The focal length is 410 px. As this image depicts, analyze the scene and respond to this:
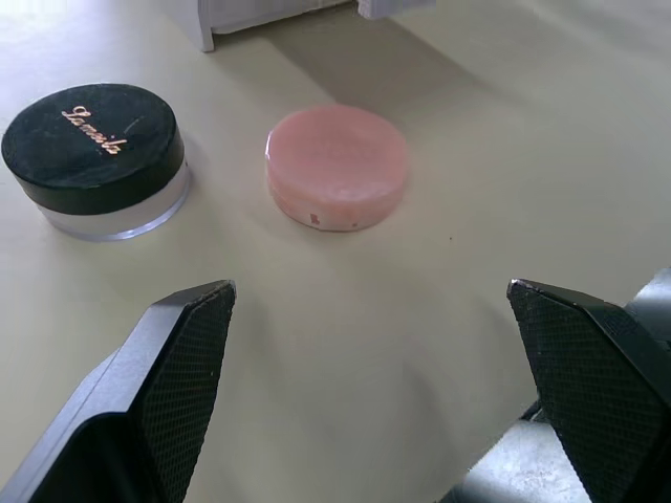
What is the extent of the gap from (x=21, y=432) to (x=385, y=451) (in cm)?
9.3

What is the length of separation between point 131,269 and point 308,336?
6.2 cm

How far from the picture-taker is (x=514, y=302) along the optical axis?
0.10m

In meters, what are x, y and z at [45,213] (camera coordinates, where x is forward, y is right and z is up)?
(0.134, -0.095, 0.012)

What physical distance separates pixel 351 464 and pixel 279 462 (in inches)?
0.73

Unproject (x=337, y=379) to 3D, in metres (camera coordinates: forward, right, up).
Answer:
(0.118, 0.000, -0.037)

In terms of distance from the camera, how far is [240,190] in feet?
0.52

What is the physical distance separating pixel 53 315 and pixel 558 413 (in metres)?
0.14

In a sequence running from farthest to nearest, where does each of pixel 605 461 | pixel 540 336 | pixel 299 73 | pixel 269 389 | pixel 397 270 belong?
pixel 299 73 → pixel 397 270 → pixel 269 389 → pixel 540 336 → pixel 605 461

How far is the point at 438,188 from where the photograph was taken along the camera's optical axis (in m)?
0.17

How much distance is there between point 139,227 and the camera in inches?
5.59

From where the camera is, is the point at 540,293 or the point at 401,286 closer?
the point at 540,293

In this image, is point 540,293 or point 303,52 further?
point 303,52

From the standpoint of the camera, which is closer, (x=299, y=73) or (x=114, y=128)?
(x=114, y=128)

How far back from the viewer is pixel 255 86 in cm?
19.7

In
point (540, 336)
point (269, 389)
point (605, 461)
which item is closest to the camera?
point (605, 461)

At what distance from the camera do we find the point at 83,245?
0.454ft

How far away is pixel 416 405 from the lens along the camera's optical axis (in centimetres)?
11.6

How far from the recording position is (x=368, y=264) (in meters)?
0.14

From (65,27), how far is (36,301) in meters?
0.17

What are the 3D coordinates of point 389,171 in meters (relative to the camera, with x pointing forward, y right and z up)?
(0.152, 0.020, 0.029)

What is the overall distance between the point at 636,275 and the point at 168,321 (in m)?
0.16

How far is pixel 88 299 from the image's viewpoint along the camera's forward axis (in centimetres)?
12.7
